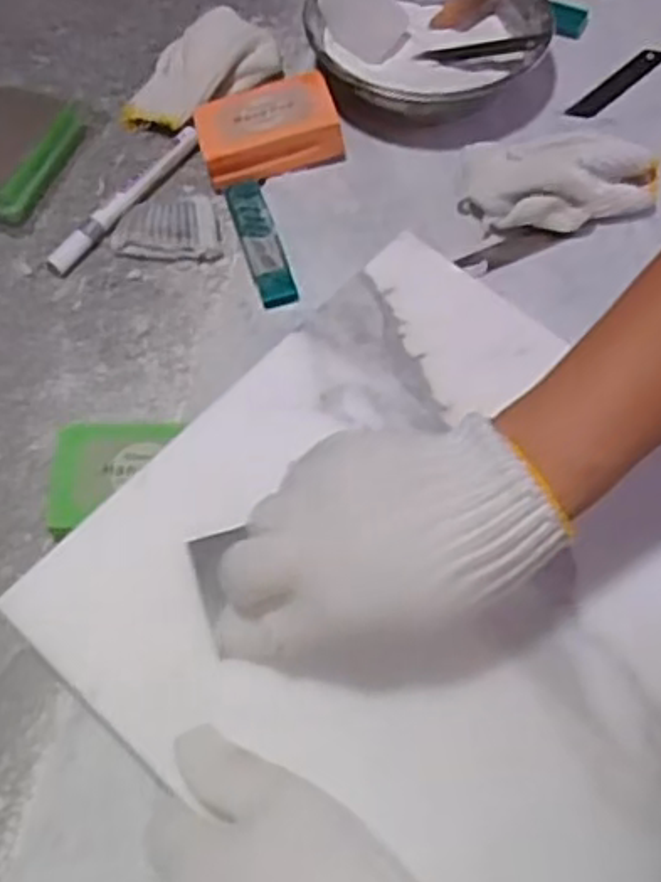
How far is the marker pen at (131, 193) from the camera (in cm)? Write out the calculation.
Edge pixels: (50, 272), (196, 131)
True span across the line of sight: about 13.5 cm
Span in the image = sqrt((196 - 50)^2 + (272 - 131)^2) = 203 px
Focal length: about 970 px
Depth = focal length * true span / span in the image = 970 * 13.5 / 203 = 64.5 cm
